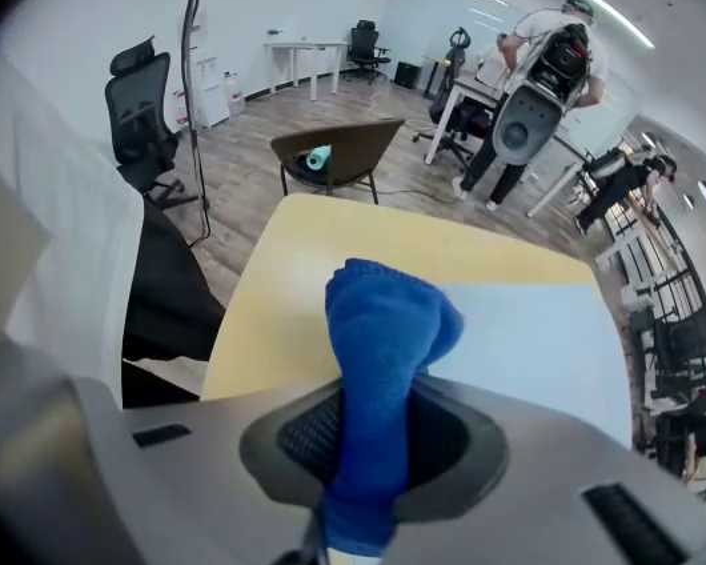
What's the z-distance of the spot at (352, 435) from the camera, in m? 0.08 m.
Please report the distance between the lens and the spot at (437, 209). [m] 1.39 m.
Compute the norm of the vector from the spot at (372, 105) to the spot at (372, 143). [m] 2.55 m.
Could you check which is nearer to the camera, the spot at (512, 260) or the spot at (273, 183)? The spot at (512, 260).
